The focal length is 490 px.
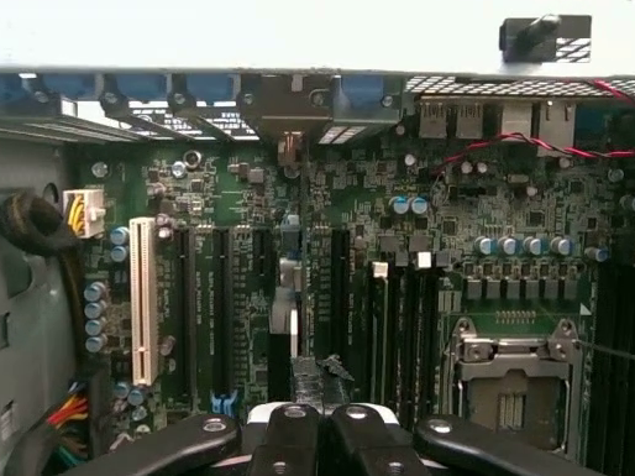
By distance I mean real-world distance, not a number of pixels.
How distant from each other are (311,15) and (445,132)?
0.503ft

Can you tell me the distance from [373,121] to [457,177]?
124 mm

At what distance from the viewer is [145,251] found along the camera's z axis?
24.0 centimetres

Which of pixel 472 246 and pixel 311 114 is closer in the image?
pixel 311 114

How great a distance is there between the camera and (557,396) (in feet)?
0.895

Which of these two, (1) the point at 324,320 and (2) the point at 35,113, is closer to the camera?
(2) the point at 35,113

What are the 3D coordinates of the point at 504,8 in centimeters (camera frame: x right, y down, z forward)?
(4.0, -4.9, 10.3)

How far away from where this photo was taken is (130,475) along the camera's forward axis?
3.24 inches

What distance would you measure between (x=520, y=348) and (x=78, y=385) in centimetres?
22.9

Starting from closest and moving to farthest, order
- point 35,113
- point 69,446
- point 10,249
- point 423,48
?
1. point 423,48
2. point 35,113
3. point 10,249
4. point 69,446

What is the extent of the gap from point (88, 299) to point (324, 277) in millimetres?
123

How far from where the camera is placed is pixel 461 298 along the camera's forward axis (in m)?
0.265

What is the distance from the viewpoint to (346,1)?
10.0 cm

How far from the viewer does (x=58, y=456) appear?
0.223 metres

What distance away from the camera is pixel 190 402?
0.864 ft

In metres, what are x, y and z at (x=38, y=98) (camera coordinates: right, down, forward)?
(-0.082, -0.041, 0.137)

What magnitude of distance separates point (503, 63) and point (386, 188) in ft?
0.500

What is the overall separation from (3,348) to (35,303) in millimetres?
28

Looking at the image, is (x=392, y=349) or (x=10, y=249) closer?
(x=10, y=249)

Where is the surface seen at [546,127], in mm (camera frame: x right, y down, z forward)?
(105, -51, 226)

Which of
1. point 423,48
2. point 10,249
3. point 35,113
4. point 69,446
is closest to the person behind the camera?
point 423,48

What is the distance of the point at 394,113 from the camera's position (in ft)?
0.476

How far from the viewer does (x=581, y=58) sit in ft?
0.345
